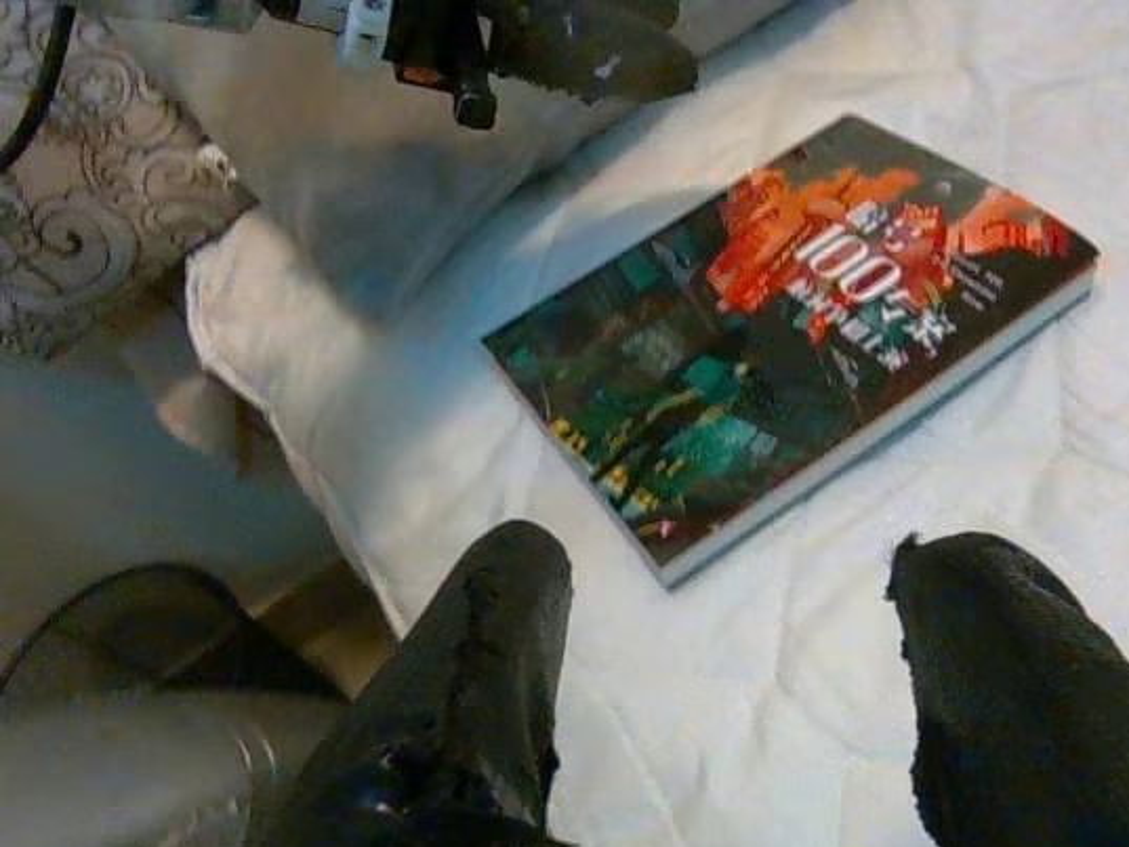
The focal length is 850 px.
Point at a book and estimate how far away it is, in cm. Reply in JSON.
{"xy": [760, 341], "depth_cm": 33.9}
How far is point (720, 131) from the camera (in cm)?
42.7
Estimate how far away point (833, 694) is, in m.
0.27
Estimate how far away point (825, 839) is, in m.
0.26
